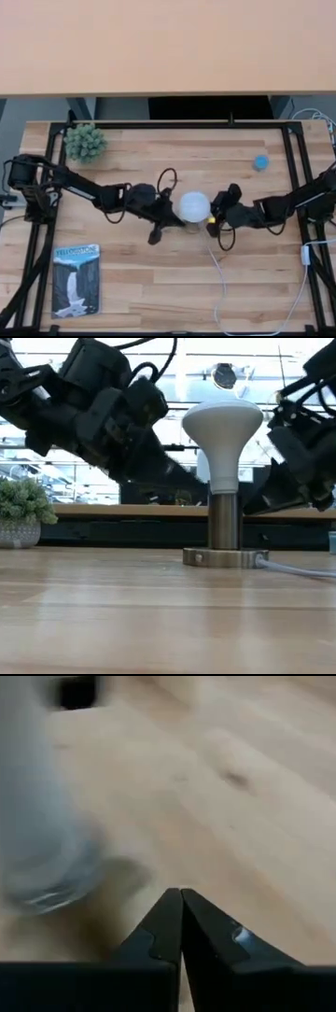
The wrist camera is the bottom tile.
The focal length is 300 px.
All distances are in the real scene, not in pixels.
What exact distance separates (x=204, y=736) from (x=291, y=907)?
0.180m

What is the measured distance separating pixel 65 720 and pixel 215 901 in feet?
0.870

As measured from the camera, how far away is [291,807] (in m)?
0.222

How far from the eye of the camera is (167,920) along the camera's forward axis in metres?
0.078

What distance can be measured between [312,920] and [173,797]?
12.8cm

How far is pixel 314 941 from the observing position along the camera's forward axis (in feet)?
0.524

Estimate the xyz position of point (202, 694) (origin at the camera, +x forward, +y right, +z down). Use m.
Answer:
(0.343, 0.038, -0.168)

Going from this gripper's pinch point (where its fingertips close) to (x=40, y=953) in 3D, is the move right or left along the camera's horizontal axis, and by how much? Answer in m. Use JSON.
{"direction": "left", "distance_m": 0.075}

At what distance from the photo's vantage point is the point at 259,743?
0.905 feet

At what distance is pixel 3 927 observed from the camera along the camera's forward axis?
175 millimetres

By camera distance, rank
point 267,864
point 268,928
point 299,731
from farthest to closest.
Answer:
point 299,731 > point 267,864 > point 268,928

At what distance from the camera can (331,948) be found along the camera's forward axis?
157 mm

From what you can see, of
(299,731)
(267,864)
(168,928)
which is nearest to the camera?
(168,928)

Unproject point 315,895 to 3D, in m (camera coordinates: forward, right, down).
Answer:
(0.177, 0.083, 0.029)

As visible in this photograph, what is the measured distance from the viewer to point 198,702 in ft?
1.087

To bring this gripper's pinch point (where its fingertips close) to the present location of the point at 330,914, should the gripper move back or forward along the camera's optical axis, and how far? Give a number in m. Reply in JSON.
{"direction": "forward", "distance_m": 0.059}

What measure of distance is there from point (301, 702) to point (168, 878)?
0.248m

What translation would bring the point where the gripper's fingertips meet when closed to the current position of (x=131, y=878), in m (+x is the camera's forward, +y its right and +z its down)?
(0.082, -0.027, 0.002)

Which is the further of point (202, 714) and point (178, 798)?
point (202, 714)

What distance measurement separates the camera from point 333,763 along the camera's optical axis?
25.1 cm

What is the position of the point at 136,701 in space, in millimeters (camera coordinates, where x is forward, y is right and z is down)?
(343, -36, -162)

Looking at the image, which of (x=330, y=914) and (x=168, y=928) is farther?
(x=330, y=914)

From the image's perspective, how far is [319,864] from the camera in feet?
0.623

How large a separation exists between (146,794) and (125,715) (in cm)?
13.1

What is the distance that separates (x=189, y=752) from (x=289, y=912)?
0.166 m

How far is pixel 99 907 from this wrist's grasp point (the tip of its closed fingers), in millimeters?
86
